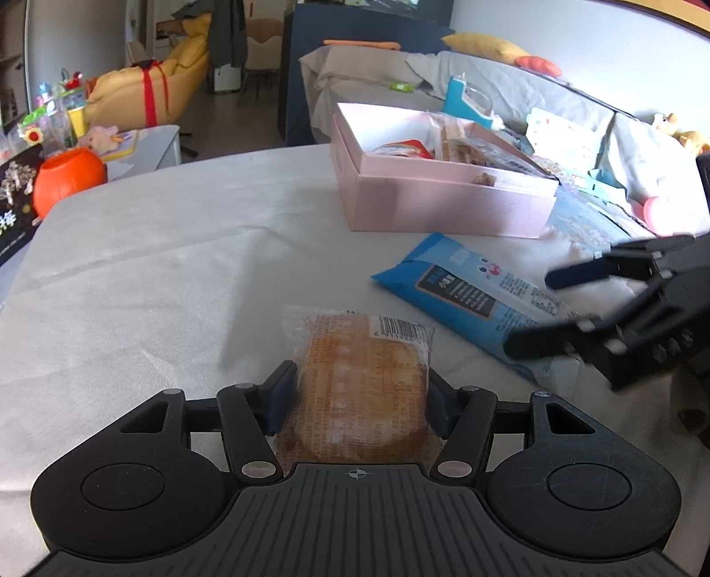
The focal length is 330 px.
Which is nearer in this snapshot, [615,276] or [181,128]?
[615,276]

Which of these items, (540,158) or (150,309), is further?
(540,158)

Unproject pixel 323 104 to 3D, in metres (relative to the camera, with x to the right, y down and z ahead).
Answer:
(-0.161, -0.910, 1.415)

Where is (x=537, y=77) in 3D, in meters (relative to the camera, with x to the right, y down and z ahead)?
(0.709, -0.847, 0.952)

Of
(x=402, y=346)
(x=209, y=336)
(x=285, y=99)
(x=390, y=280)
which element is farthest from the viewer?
(x=285, y=99)

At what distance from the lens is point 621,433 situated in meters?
0.15

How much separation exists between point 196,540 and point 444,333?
178 mm

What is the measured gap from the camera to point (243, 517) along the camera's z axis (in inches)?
1.77

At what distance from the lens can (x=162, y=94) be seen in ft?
4.01

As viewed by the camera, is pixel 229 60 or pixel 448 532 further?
pixel 229 60

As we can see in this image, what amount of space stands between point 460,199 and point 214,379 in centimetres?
22.7

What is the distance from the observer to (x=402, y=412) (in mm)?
110

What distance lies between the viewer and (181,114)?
145.8 centimetres

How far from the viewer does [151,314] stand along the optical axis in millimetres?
177

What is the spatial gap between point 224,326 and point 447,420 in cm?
13.7

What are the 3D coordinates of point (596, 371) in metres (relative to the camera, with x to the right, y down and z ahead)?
(0.168, 0.055, 0.184)

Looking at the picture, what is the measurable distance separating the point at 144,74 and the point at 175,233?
157.5 centimetres

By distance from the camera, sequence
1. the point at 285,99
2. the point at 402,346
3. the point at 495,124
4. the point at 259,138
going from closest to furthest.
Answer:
the point at 402,346, the point at 495,124, the point at 285,99, the point at 259,138

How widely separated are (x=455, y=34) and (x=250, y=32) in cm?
194.4

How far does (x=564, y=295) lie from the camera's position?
24.1cm

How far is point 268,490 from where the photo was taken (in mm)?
53

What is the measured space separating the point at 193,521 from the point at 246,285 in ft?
0.58

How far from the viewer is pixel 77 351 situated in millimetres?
146
